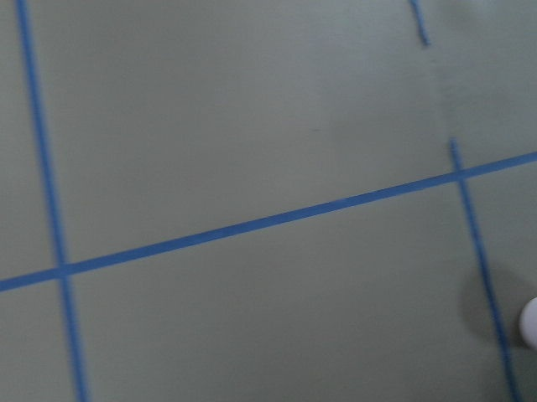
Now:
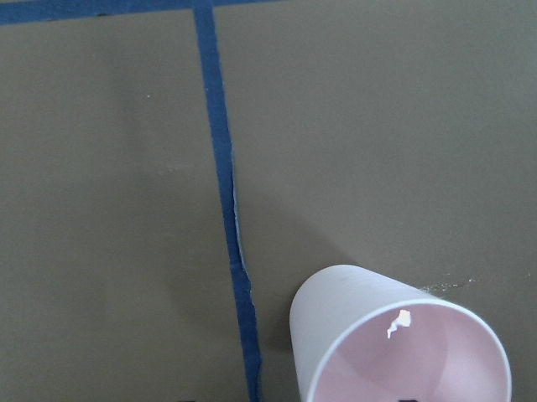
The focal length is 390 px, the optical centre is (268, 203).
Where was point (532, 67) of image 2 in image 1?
out of view
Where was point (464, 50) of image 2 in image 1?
out of view
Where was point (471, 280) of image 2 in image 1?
out of view
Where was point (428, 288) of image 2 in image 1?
out of view
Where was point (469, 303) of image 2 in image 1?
out of view
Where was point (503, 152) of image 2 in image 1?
out of view
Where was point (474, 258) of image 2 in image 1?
out of view
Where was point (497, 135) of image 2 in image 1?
out of view
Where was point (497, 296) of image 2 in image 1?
out of view
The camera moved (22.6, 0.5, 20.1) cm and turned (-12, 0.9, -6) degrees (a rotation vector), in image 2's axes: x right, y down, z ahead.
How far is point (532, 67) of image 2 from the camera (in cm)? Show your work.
Match in image 1: out of view, so can't triangulate
Depth by eye ≈ 21.9 cm
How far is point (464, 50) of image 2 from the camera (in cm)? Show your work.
Match in image 1: out of view, so can't triangulate
Depth by eye ≈ 21.3 cm
